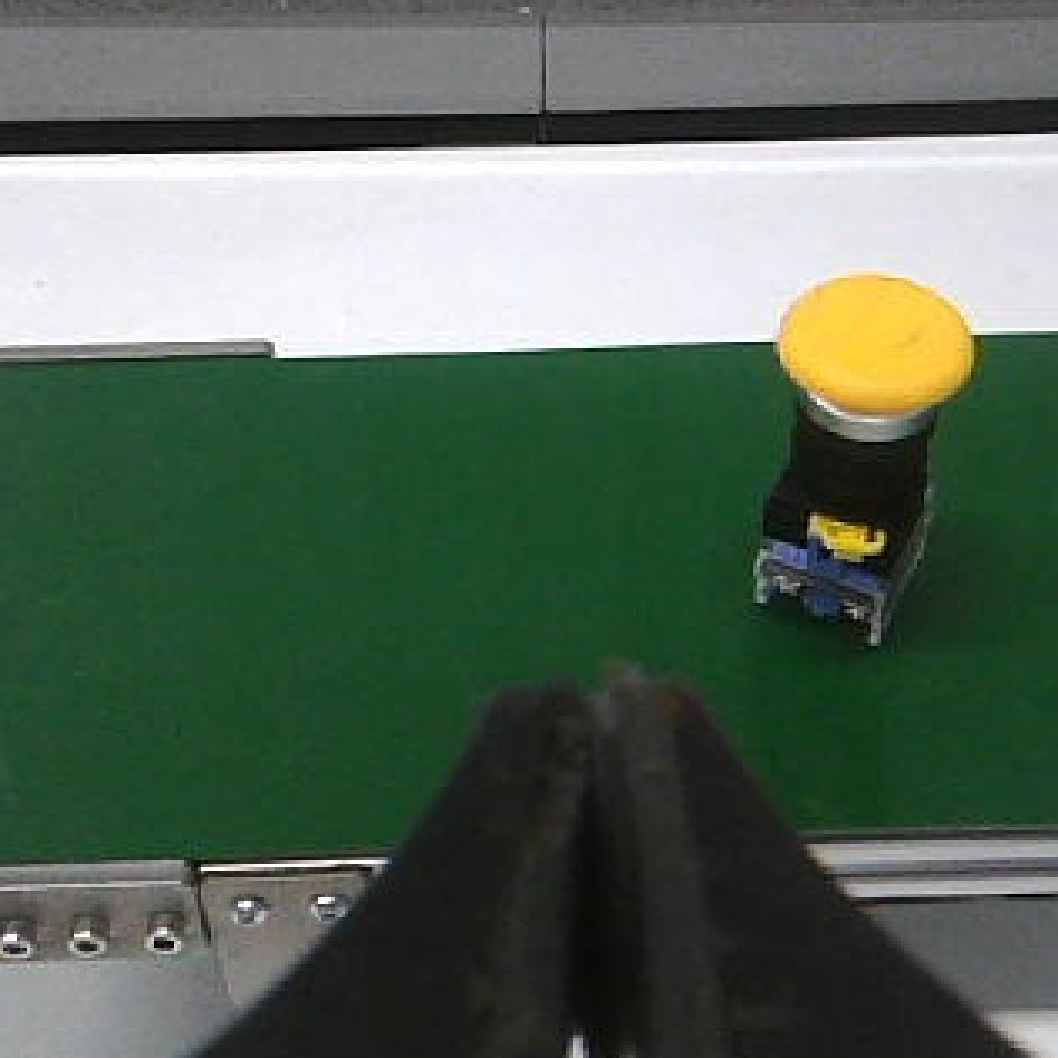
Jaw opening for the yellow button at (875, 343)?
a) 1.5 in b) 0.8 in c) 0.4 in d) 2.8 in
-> a) 1.5 in
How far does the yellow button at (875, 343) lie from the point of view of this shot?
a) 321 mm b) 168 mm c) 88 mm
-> a) 321 mm
